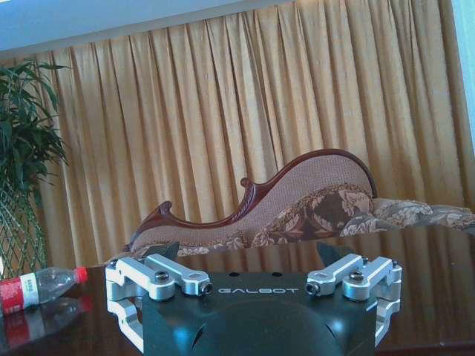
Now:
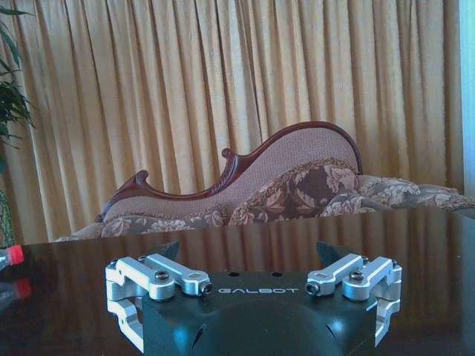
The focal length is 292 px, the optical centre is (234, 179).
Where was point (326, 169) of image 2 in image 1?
[340, 194]
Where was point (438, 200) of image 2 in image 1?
[449, 219]
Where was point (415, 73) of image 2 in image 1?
[422, 98]
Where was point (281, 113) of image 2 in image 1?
[295, 143]
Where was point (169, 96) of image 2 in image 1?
[189, 131]
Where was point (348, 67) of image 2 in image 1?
[356, 97]
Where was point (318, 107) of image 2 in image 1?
[330, 135]
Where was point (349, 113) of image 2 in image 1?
[361, 139]
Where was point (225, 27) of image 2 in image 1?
[239, 67]
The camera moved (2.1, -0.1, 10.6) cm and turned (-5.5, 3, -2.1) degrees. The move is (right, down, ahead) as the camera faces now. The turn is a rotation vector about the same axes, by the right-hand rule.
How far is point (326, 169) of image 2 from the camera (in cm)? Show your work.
Match in image 1: (340, 194)
Lens distortion: small
With the camera's turn undone = (340, 194) rotated by (5.5, -3, 2.1) degrees = (323, 169)
Shift in x = 323 - 326 = -3 px, too small to triangulate
Estimated depth: about 151.3 cm
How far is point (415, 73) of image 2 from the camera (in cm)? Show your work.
Match in image 1: (422, 98)
Lens distortion: small
With the camera's turn undone = (422, 98) rotated by (5.5, -3, 2.1) degrees = (410, 77)
Shift in x = 410 - 415 = -5 px, too small to triangulate
Estimated depth: about 224.2 cm
